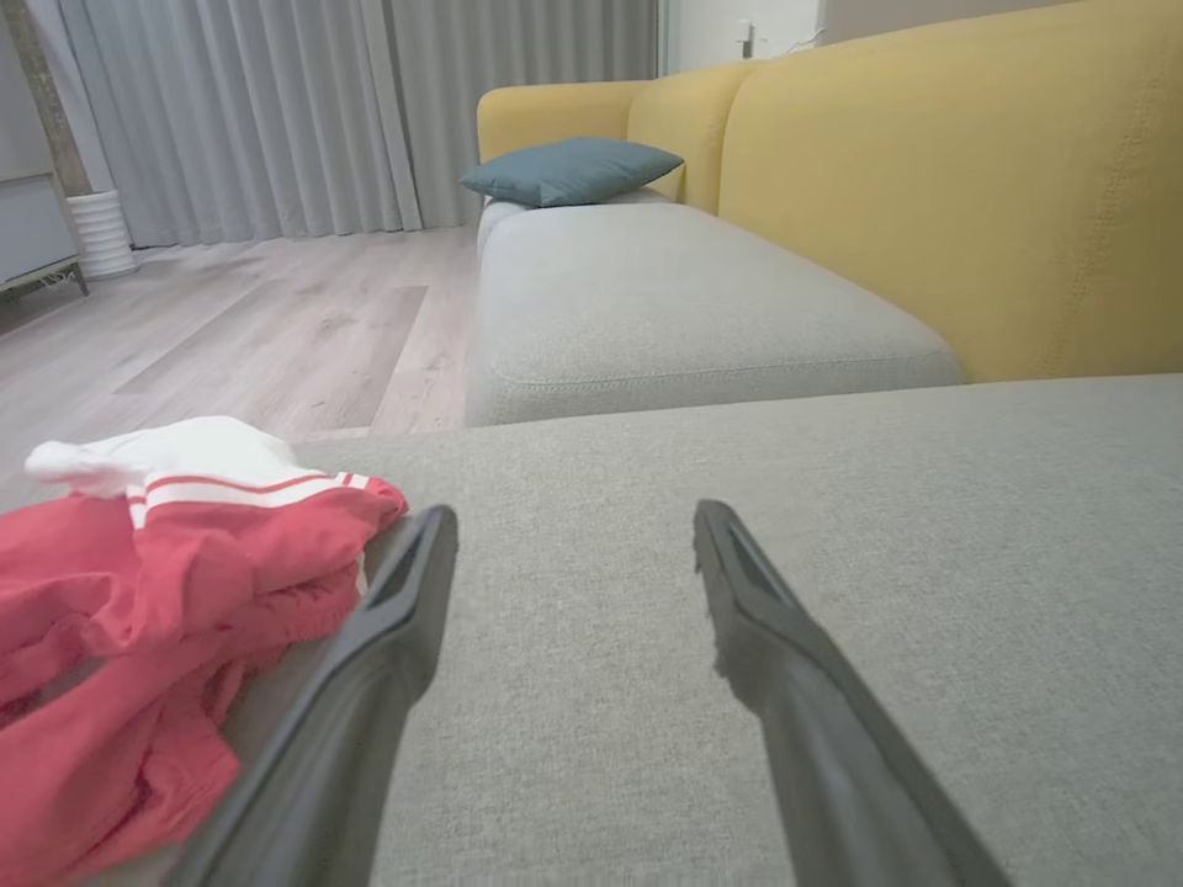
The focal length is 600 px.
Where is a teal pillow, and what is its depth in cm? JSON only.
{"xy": [579, 170], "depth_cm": 159.6}
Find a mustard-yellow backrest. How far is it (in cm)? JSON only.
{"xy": [1061, 170], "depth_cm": 56.9}
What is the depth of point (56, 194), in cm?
234.1
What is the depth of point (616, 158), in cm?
165.9
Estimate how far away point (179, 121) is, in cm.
316.9
